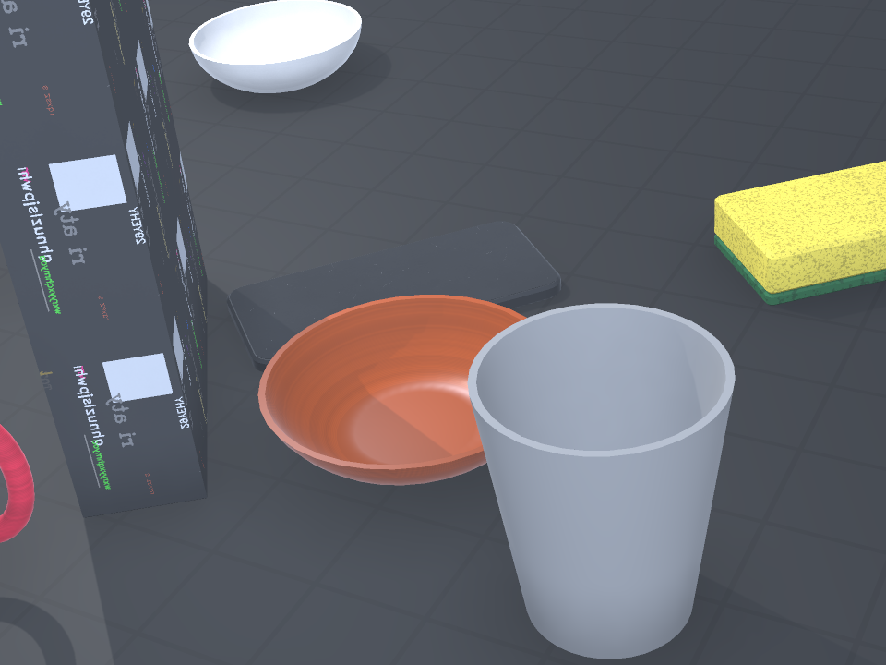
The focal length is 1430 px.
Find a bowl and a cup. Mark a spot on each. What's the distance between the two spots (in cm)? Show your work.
Bowl: pixel (277, 42), depth ~ 102.0 cm
Cup: pixel (613, 508), depth ~ 45.8 cm
Offset in the image plane ~ 31.6 cm
Depth offset = 102.0 - 45.8 = 56.2 cm
Distance = sqrt(offset in the image plane**2 + depth offset**2) = sqrt(31.6**2 + 56.2**2) = 64.5 cm
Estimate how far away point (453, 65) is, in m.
0.981
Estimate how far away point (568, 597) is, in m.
0.493
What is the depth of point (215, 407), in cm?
66.4
